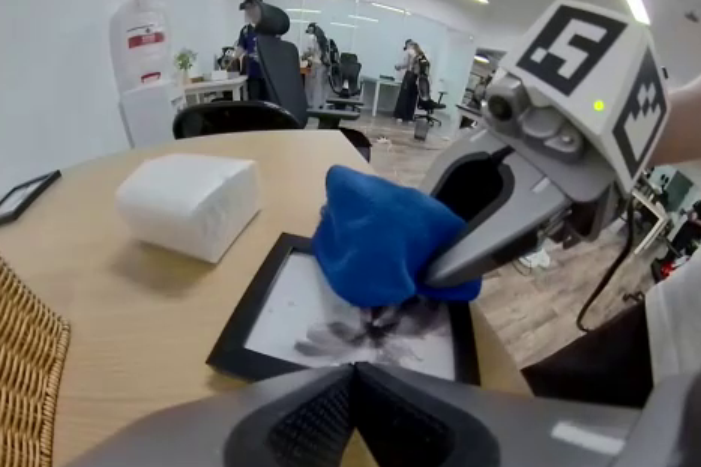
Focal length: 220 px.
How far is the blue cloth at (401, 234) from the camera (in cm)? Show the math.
Real size: about 7.2 cm
Edges: (386, 307), (412, 189)
Apparent size = sqrt((412 - 386)^2 + (307 - 189)^2) = 121 px
Depth = focal length * real size / apparent size = 220 * 7.2 / 121 = 13.1 cm
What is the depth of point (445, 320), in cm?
14.3
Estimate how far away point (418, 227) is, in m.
0.126
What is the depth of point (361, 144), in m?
1.359
